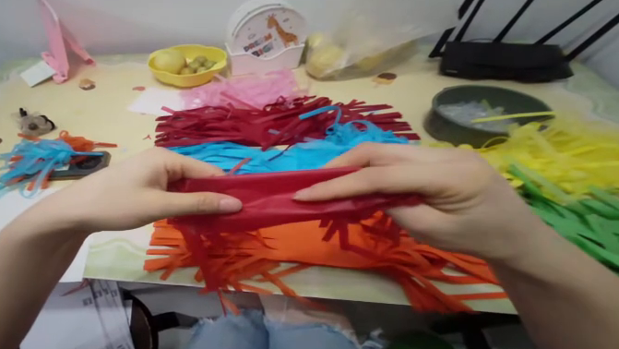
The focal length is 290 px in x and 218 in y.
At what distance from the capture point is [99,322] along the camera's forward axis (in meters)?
0.483

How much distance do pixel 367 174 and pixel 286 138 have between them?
0.399 metres

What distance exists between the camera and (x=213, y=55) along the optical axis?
71.3cm

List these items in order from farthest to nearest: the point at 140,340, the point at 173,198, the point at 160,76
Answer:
the point at 160,76 > the point at 140,340 > the point at 173,198

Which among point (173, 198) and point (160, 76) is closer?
point (173, 198)

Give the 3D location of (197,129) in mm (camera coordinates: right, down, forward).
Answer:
(-197, -113, 518)

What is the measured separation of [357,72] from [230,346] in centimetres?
76.3

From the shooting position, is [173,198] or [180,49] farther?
[180,49]

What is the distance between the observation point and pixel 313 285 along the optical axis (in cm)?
38.1

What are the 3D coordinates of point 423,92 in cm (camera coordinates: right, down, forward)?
(21.6, -22.1, 76.7)

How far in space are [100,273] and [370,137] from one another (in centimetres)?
49.6

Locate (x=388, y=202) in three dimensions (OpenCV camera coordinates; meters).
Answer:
(0.041, 0.021, 0.192)

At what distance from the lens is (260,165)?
1.599ft

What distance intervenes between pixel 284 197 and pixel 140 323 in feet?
1.975

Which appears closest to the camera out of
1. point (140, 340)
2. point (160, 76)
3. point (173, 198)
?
point (173, 198)

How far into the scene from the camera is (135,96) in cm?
62.1

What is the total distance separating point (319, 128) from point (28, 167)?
539 mm

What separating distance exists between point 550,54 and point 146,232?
0.929 metres

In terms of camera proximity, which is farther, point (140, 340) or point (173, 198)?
point (140, 340)

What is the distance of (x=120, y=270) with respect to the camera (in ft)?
1.077

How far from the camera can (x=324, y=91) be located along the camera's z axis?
718mm

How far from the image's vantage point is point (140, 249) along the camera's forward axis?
359 millimetres

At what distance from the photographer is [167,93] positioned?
0.623 m
